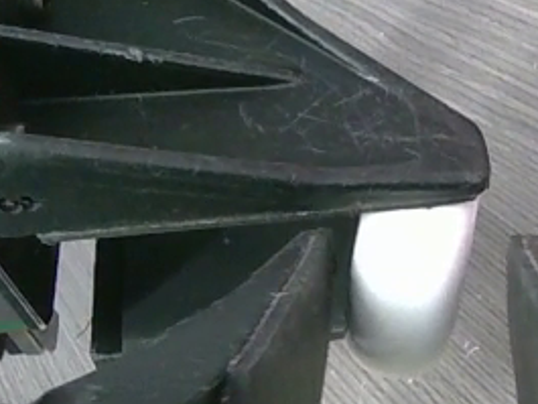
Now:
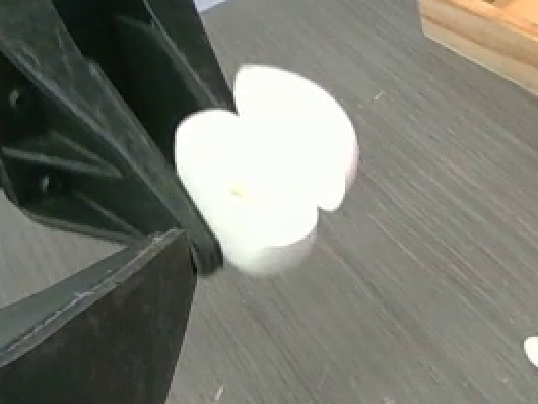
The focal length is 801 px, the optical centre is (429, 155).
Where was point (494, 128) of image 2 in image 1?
out of view
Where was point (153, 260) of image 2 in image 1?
on the gripper
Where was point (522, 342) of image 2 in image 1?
out of view
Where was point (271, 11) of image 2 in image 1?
out of view
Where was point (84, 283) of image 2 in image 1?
on the gripper
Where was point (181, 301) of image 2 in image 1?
on the gripper
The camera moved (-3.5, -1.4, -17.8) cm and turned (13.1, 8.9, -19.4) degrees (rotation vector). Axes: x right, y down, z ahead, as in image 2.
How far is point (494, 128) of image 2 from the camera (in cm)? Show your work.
Same point in image 1: out of view, so can't triangulate
Depth by eye ~ 57.5 cm
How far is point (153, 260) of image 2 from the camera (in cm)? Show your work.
Same point in image 1: it moves with the camera, so can't triangulate
Depth by eye ~ 13.4 cm
